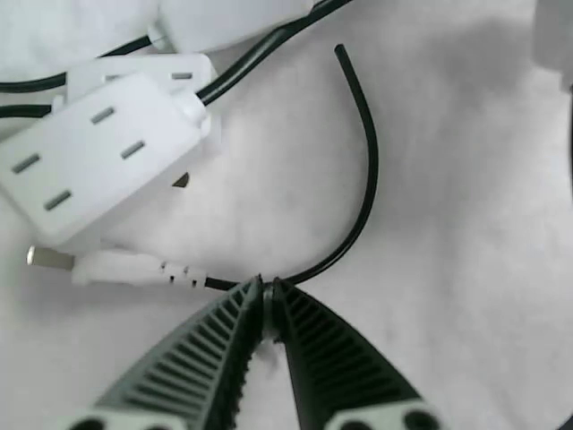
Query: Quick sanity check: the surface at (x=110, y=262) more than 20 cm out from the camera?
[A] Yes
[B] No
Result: [B] No
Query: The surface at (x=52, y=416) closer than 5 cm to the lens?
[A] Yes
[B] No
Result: [B] No
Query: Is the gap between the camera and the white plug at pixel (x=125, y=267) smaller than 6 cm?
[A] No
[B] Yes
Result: [A] No
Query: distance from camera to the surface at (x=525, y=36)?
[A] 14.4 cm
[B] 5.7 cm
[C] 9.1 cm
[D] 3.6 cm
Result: [A] 14.4 cm
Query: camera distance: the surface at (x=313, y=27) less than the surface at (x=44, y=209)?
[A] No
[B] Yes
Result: [A] No
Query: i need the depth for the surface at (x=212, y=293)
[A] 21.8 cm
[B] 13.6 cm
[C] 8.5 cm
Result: [B] 13.6 cm
